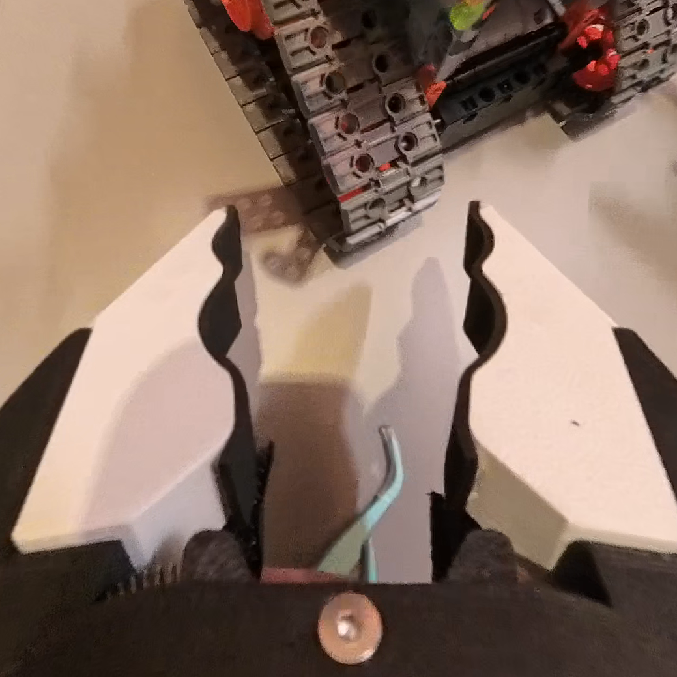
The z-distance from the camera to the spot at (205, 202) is 18.8 centimetres.
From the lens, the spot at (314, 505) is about 18.3 centimetres away.
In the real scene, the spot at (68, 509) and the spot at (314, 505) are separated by 12.3 centimetres, point to point.
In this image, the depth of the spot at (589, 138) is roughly 21.2 centimetres.
